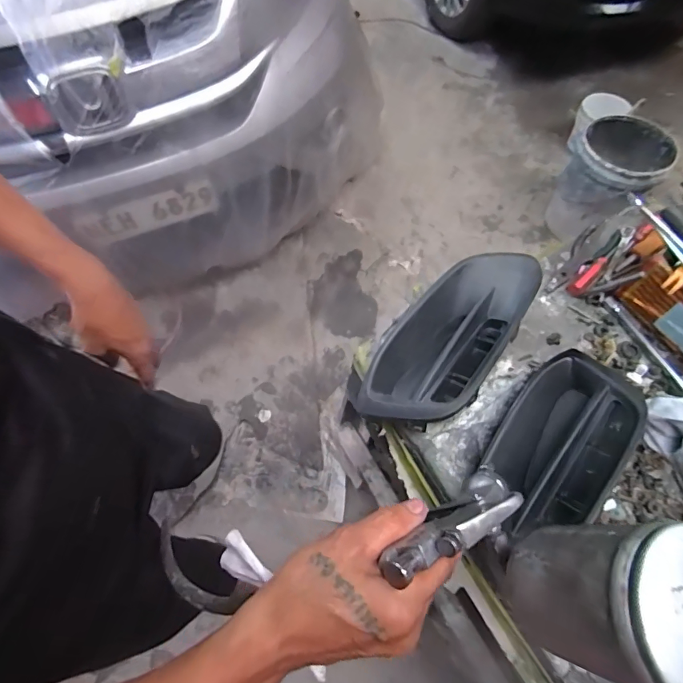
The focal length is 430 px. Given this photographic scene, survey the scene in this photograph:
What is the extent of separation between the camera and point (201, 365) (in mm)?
1427

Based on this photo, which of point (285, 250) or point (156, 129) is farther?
point (285, 250)

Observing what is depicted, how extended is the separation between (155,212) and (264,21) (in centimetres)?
55.1

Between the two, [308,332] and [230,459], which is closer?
[230,459]

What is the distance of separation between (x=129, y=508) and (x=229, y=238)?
104.3 centimetres

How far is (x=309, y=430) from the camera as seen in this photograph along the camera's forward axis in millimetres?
1375

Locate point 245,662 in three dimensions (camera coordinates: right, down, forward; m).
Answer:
(-0.055, 0.184, 0.248)

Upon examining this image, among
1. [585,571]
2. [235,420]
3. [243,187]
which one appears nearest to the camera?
[585,571]

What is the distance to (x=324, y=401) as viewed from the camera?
4.596 ft

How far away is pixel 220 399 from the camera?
138.9cm

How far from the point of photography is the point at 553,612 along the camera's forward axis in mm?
236

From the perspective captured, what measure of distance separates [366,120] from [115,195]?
0.983 meters

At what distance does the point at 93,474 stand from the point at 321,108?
119.5 cm

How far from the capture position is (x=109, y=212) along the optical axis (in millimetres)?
1171

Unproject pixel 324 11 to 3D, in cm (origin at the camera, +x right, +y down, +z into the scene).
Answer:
(-4.6, -90.4, 119.0)

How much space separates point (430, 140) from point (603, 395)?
1725 mm

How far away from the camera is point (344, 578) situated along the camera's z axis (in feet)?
0.861

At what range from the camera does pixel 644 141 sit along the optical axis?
1.453m

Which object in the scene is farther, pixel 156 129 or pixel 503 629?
pixel 156 129

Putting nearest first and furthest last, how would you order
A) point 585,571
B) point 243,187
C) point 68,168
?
point 585,571 → point 68,168 → point 243,187

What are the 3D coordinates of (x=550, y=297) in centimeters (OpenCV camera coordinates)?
(31.8, -6.7, 66.1)

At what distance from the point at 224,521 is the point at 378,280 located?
37.05 inches

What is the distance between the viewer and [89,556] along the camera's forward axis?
0.378m
